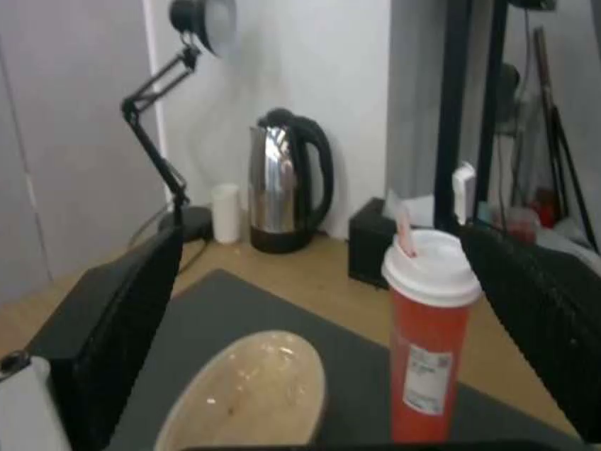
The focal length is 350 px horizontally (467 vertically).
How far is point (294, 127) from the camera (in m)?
0.744
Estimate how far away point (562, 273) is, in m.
0.086
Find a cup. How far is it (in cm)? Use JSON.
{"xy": [225, 194], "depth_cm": 80.6}
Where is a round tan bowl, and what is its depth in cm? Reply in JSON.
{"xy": [257, 393], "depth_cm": 42.7}
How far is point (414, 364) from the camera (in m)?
0.337
